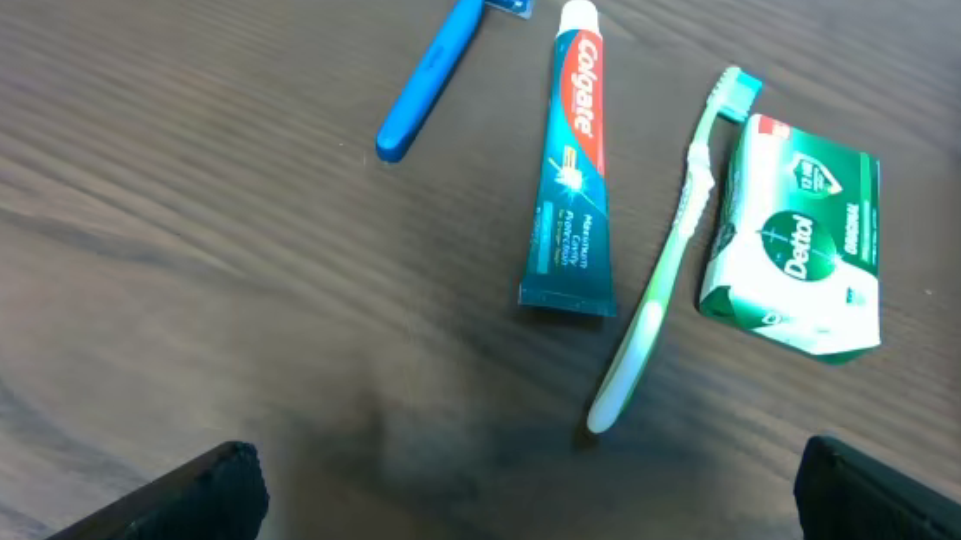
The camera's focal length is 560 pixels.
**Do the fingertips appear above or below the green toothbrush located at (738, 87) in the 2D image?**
The fingertips appear below the green toothbrush located at (738, 87) in the 2D image.

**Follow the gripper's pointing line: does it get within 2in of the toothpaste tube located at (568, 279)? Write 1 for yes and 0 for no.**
1

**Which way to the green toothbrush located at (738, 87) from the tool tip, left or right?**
Right, judging by the image.

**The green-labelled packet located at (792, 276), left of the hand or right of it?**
The answer is right.

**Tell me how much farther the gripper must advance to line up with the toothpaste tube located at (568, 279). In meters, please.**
Approx. 0.102m.

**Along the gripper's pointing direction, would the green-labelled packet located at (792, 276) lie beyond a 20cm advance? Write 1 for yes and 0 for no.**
0

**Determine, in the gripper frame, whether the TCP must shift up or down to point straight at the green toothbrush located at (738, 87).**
It's up.

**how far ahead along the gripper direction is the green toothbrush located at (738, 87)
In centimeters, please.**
The green toothbrush located at (738, 87): 19.4cm.

